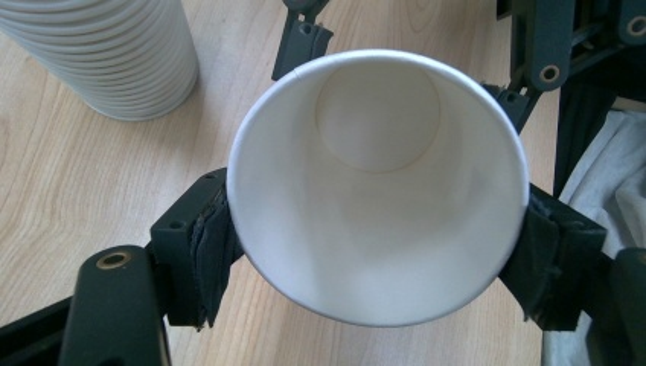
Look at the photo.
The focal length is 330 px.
**Question:** Say which is nearer to the lens: pixel (459, 231) or pixel (51, 25).
**Answer:** The nearer one is pixel (459, 231).

**Question:** Estimate the real-world distance between pixel (168, 67) and pixel (375, 316).
**Answer:** I'd say 15.6 cm.

**Question:** Depth estimate for pixel (630, 26), please.
**Answer:** It's 9.5 cm away.

**Question:** What's nearer the camera in this picture, pixel (165, 284) or pixel (243, 52)?
**Answer:** It's pixel (165, 284).

**Question:** Checking: how far is pixel (168, 67) from my camera right now?
**Answer:** I'd say 16.9 cm.

**Question:** Camera-to-pixel (375, 316) range?
**Answer:** 8.8 cm, roughly.

**Question:** Checking: how far is pixel (165, 284) from pixel (243, 52)?
**Answer:** Close to 18.3 cm.

